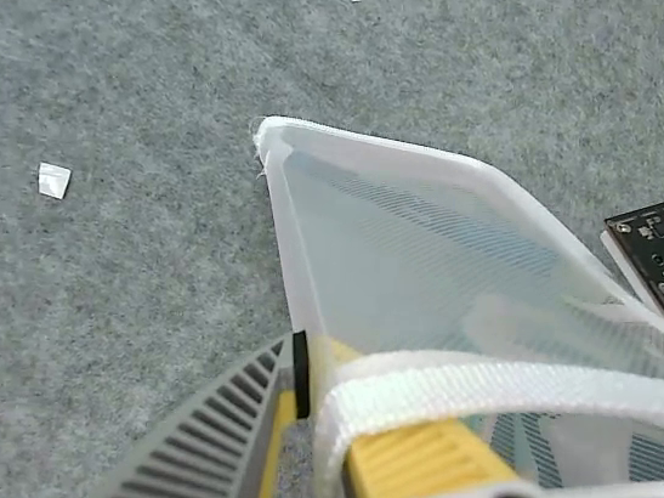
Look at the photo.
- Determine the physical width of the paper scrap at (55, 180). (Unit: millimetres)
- 12 millimetres
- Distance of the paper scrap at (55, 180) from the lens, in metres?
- 0.253 metres
